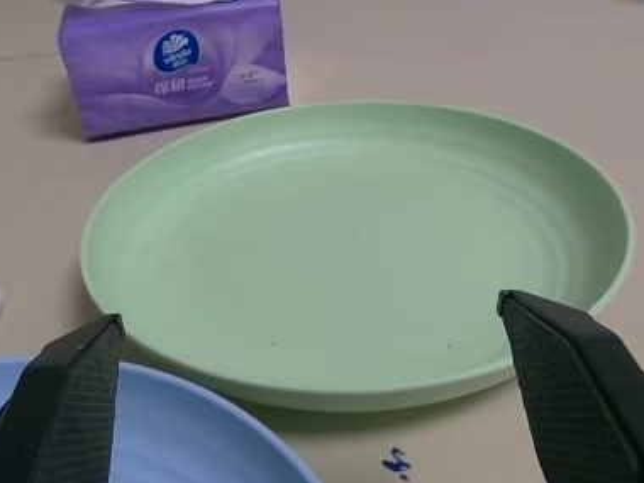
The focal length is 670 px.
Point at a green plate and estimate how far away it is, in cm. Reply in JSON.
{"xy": [356, 244], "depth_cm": 26.6}
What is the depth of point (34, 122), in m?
0.391
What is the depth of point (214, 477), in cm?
18.1
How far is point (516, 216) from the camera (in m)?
0.267
